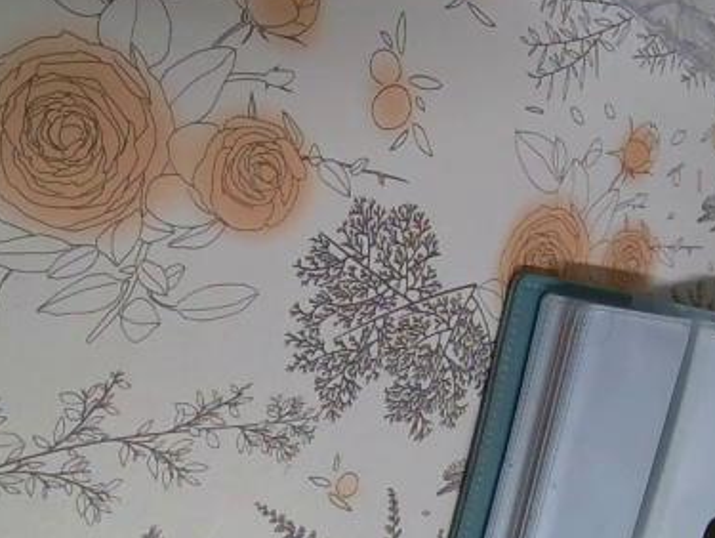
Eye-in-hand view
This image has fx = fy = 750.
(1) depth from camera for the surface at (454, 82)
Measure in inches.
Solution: 8.0 inches
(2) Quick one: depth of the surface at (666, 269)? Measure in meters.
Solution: 0.273 meters
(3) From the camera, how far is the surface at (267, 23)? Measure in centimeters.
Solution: 16.8 centimeters
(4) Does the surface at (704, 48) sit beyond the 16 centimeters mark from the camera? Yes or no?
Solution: Yes
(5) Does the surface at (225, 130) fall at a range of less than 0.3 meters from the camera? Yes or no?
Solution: Yes
